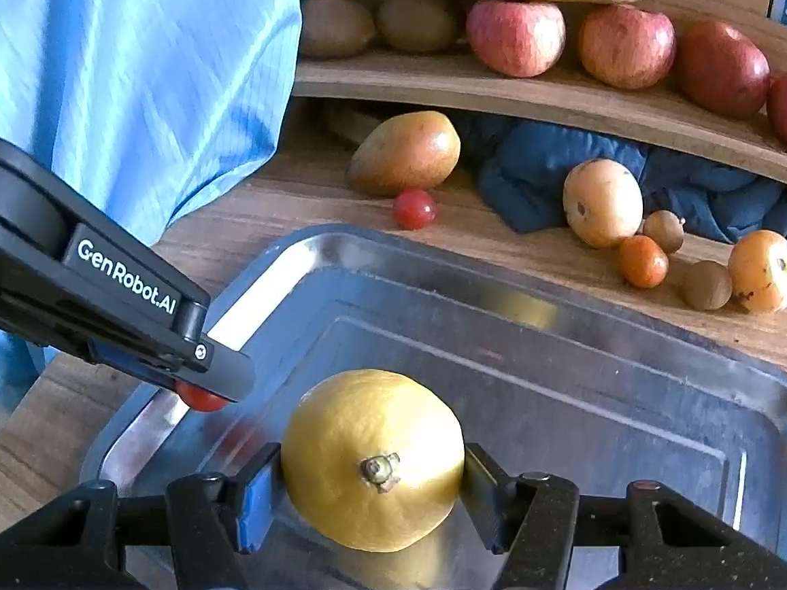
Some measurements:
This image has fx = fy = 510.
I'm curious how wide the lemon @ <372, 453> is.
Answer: About 0.047 meters.
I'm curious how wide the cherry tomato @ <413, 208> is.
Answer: About 0.025 meters.
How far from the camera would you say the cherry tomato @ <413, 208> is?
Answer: About 0.288 meters.
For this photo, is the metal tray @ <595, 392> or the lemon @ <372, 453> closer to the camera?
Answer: The lemon.
